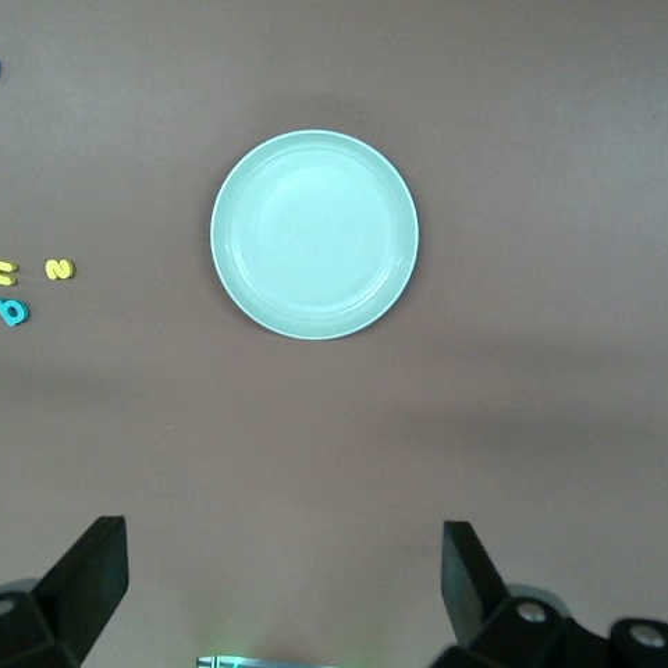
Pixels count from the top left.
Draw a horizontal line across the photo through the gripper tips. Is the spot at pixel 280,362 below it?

no

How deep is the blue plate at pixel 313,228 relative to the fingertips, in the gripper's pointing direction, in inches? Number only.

15.2

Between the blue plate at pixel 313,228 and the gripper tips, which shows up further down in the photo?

the gripper tips

